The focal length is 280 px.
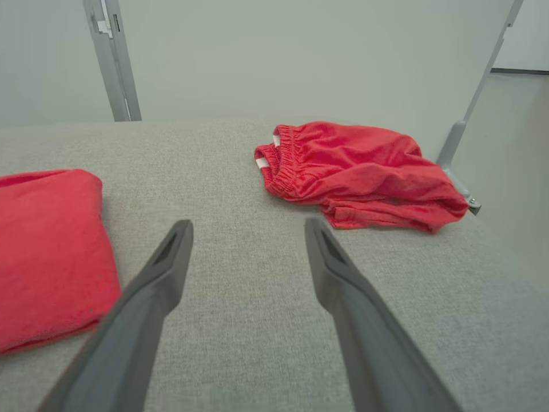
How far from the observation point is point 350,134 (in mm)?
334

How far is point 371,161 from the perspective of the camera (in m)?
0.318

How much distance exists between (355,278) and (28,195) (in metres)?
0.241

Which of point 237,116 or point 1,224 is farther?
point 237,116

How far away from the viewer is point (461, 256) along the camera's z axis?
263mm

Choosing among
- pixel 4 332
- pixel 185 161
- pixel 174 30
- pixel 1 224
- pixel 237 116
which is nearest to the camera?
pixel 4 332

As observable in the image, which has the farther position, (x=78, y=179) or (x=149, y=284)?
(x=78, y=179)

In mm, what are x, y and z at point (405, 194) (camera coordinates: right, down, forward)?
(118, -10, 271)

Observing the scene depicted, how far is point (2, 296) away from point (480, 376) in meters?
0.302

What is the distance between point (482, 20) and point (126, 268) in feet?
3.284

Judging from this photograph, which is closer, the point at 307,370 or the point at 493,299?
the point at 307,370

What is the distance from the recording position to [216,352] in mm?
171

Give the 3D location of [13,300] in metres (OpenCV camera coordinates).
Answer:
(-0.156, 0.057, 0.145)

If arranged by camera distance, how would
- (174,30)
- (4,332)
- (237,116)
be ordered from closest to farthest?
(4,332) → (174,30) → (237,116)

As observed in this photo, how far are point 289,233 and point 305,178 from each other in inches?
2.18

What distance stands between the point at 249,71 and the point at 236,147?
0.417 m

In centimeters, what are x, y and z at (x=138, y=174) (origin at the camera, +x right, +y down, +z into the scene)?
(-14.9, -3.4, 29.1)

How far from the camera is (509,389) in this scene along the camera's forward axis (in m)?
0.188

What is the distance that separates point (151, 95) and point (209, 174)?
488 millimetres

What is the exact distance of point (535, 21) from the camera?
278.4cm

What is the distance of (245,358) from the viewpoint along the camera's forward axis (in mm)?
172

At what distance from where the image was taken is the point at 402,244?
261 millimetres

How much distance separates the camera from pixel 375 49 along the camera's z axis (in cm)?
73.4
